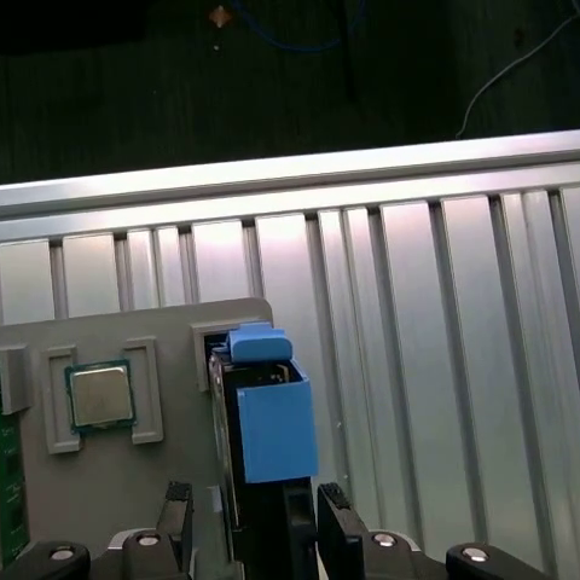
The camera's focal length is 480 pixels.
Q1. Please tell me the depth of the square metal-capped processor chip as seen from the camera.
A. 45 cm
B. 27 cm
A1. B.

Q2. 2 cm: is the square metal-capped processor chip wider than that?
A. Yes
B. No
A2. A.

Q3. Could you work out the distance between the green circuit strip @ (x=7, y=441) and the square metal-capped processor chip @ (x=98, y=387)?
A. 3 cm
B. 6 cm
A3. B.

